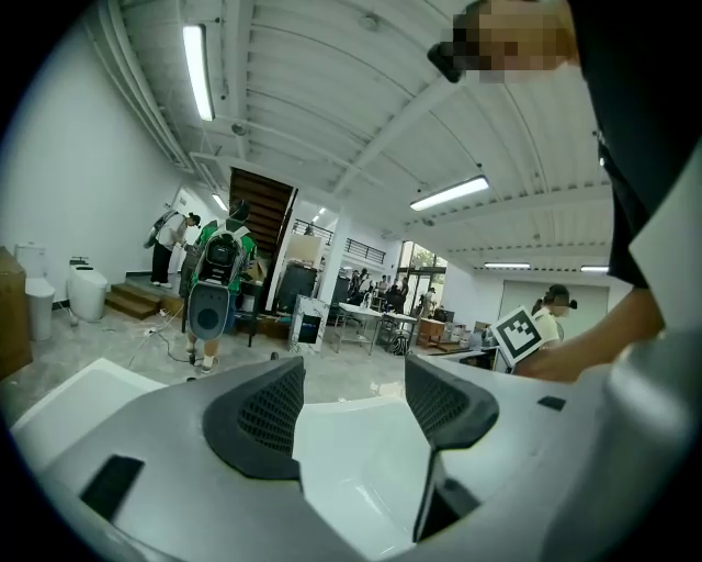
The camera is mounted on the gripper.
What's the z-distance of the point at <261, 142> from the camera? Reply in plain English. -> Seen from the camera, the point at <261, 142> lies at a depth of 6.3 feet.
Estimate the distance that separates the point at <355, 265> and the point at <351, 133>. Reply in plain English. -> As the crow flies, the point at <355, 265> to the point at <351, 133> is 12.0 feet.
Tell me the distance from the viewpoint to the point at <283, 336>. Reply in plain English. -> The z-distance from the camera to the point at <283, 336> is 8.5 feet.
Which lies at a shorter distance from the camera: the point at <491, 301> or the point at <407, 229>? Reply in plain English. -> Comparing the point at <491, 301> with the point at <407, 229>, the nearer to the camera is the point at <407, 229>.
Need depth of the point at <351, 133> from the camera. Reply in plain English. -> The camera sees the point at <351, 133> at a depth of 5.4 feet.
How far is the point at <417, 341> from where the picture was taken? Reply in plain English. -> The point at <417, 341> is at a depth of 14.1 feet.
